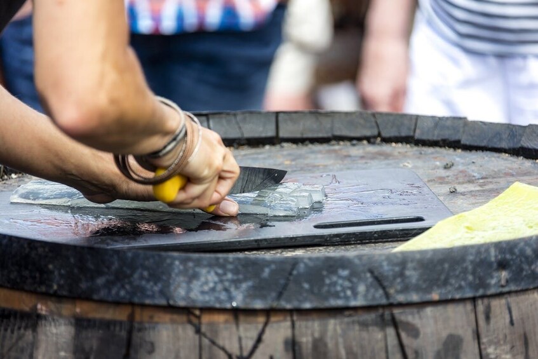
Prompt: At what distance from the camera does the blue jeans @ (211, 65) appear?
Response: 2052 mm

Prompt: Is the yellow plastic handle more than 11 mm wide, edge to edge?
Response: Yes

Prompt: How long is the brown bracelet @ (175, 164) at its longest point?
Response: 76 mm

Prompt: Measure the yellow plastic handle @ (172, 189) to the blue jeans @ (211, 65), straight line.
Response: 988 mm

